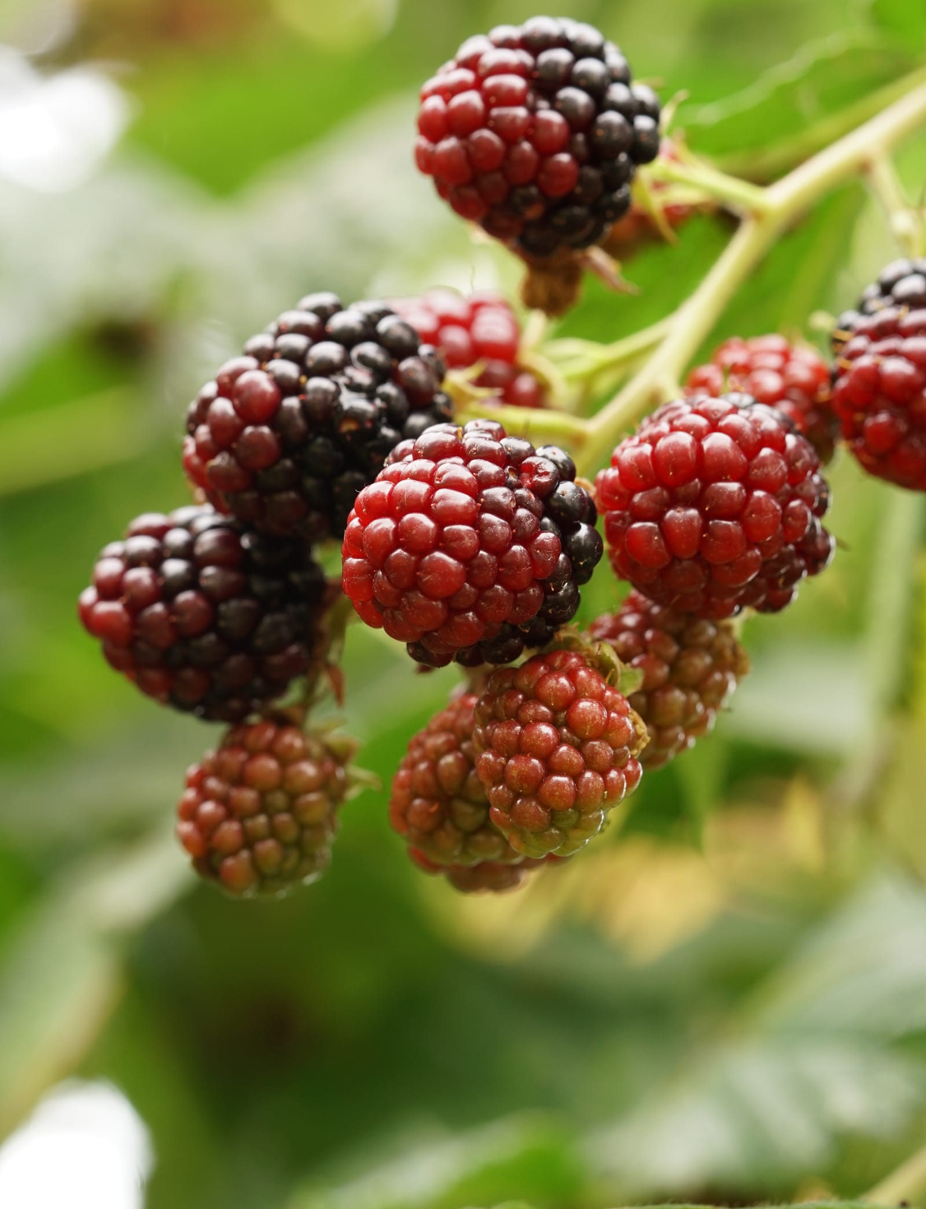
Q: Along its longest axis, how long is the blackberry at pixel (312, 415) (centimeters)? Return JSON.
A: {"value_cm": 2.0}
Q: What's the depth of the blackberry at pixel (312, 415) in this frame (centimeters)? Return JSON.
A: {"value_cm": 15.2}
